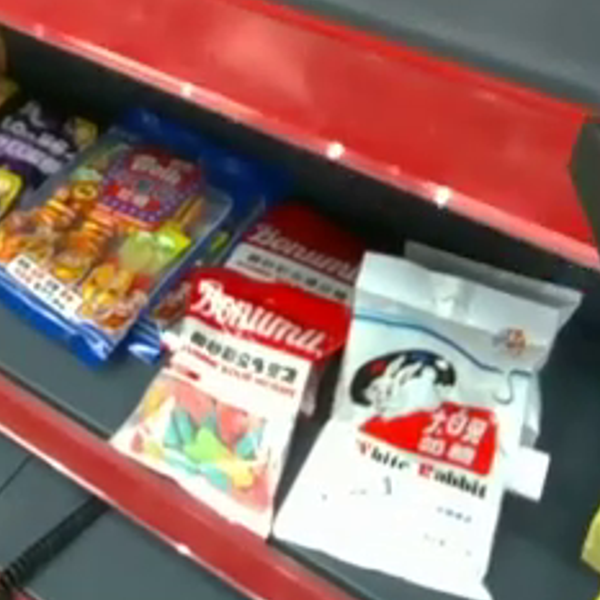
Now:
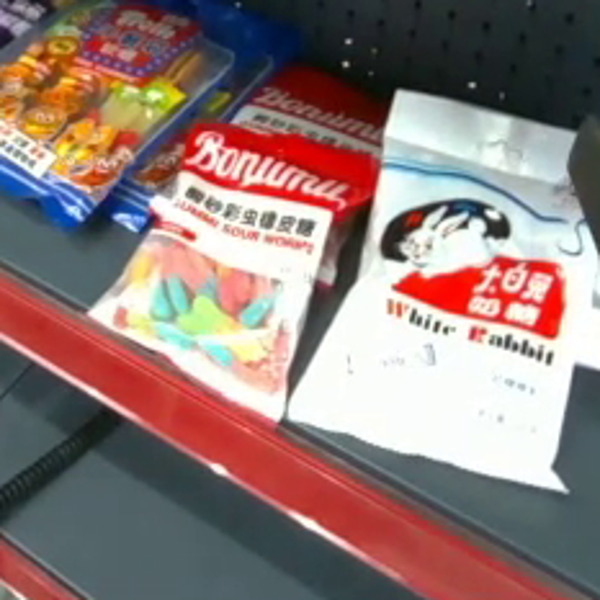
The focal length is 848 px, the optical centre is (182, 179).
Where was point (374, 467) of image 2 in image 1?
[342, 579]
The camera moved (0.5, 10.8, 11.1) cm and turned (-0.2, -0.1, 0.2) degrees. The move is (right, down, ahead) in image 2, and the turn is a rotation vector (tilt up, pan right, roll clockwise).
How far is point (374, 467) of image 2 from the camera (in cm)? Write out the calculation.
Same point in image 1: (342, 579)
Lens distortion: small
Corrected for the turn = (342, 579) rotated by (0.2, 0.1, -0.2) degrees = (345, 575)
Parallax in y = 575 - 467 = 108 px
Pixels from centre = 575 - 179 = 396 px
Depth = (focal length * move down - pixels from centre * move ahead) / parallax = (848 * 10.8 - 396 * 11.1) / 108 = (9158.4 - 4395.6) / 108 = 4762.8 / 108 = 44.1 cm
